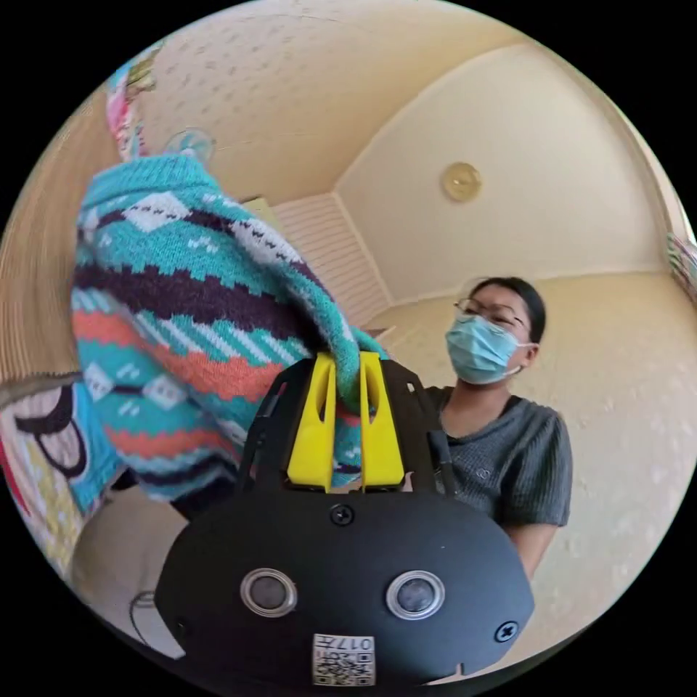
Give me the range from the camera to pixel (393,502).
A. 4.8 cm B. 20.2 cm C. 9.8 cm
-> A. 4.8 cm
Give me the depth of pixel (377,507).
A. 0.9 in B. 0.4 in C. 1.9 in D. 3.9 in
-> C. 1.9 in
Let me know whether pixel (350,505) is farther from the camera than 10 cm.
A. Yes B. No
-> B. No
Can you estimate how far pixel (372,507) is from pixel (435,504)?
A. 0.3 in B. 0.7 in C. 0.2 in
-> B. 0.7 in
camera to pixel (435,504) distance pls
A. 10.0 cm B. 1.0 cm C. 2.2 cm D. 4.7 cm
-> D. 4.7 cm
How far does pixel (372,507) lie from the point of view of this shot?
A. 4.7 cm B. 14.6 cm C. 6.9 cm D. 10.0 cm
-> A. 4.7 cm
